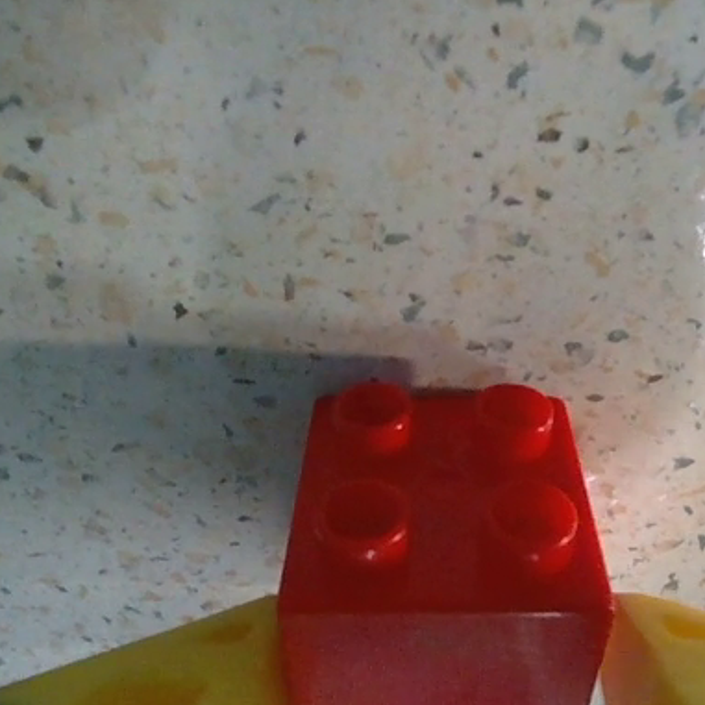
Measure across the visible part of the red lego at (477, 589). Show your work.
Physical size ≈ 3.3 cm
Opposite edges: (280, 589), (607, 589)
Size in pixels = 607 - 280 = 327 px
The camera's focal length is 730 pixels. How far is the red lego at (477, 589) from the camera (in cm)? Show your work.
Distance from the camera = focal length · physical size / size in pixels = 730 · 3.3 / 327 = 7.4 cm
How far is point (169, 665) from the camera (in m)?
0.071
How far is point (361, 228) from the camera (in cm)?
7.8
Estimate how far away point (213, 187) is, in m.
0.075
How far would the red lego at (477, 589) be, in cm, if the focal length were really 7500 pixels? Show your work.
Distance from the camera = focal length · physical size / size in pixels = 7500 · 3.3 / 327 = 75.7 cm
